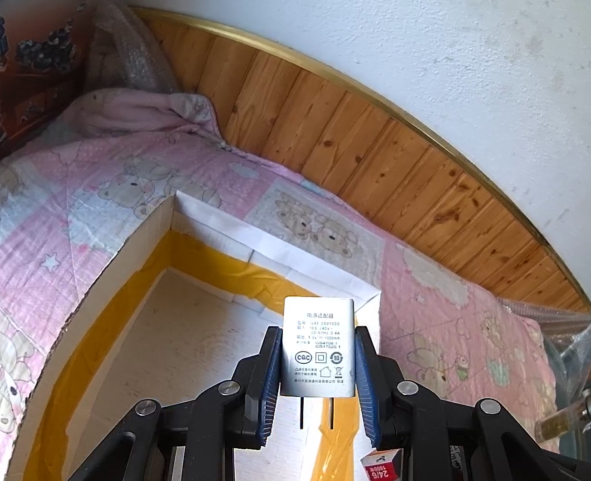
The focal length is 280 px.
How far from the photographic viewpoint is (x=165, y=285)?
0.298 metres

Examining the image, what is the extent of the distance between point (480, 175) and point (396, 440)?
56.5cm

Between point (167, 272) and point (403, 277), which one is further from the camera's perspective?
point (403, 277)

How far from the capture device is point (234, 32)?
405 mm

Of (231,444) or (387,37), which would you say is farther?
(387,37)

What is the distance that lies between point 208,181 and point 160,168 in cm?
8.9

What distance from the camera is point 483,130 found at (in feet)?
1.365

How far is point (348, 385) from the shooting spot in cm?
9.9

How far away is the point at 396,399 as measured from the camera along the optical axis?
0.070m

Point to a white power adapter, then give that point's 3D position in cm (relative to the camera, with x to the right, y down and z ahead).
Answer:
(319, 347), at (0.9, 4.2, 10.5)

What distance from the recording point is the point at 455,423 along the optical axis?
0.189ft

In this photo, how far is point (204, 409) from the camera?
0.219 ft

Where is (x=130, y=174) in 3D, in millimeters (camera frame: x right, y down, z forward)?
(-266, -110, 389)

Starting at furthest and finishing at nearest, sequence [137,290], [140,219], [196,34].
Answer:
[196,34]
[140,219]
[137,290]

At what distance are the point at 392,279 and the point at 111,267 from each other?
44.8 centimetres

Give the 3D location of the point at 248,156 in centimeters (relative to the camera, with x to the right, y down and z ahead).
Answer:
(-9.7, -17.2, 55.5)

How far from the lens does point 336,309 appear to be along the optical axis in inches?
4.36

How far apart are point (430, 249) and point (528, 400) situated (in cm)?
47.2

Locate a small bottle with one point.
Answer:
(573,415)
